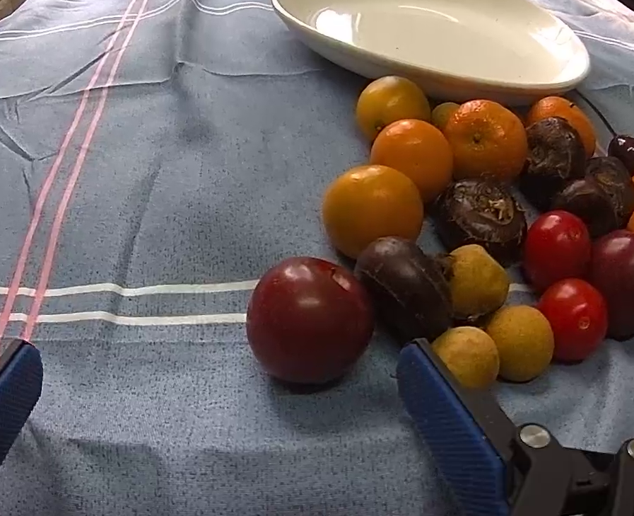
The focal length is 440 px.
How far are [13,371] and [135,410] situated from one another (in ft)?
0.154

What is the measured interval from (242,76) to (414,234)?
16.6 centimetres

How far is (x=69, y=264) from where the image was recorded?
162 mm

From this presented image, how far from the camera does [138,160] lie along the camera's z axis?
20.6 centimetres

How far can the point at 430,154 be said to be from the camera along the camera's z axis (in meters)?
0.174

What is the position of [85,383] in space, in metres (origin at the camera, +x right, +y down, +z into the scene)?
(-0.077, 0.045, 0.130)

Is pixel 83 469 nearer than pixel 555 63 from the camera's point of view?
Yes

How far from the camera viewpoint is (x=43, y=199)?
0.184 metres

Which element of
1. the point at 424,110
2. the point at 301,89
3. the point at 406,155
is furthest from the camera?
the point at 301,89

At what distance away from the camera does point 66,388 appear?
0.127 metres

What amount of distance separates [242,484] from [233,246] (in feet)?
0.315

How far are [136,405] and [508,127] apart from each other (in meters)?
0.193

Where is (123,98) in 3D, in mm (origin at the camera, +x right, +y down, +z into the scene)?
(-122, -103, 245)

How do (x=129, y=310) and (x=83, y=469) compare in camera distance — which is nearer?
(x=83, y=469)

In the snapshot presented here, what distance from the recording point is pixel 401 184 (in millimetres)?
159

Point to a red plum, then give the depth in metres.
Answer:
[309, 320], 0.119 metres

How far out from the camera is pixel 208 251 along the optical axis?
171 millimetres

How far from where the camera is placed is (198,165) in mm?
202
